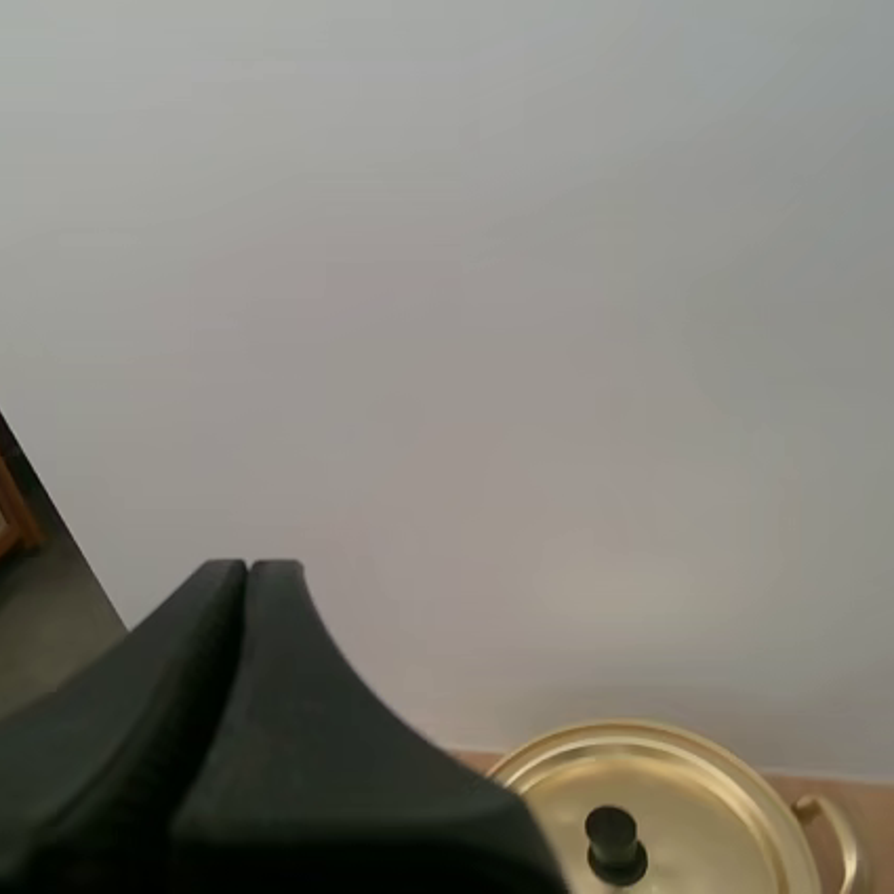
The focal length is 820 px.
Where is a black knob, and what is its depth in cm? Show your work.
Pixel: (617, 857)
Opposite edges: (590, 848), (640, 842)
Size in pixels = √((640 - 590)² + (848 - 842)²) = 50 px
Actual size ≈ 2.3 cm
Depth = focal length × actual size / size in pixels = 820 × 2.3 / 50 = 37.7 cm
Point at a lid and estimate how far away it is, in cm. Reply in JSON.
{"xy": [646, 808], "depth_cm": 41.0}
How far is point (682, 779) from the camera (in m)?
0.420
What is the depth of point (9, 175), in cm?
44.0
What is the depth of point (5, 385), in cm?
52.7
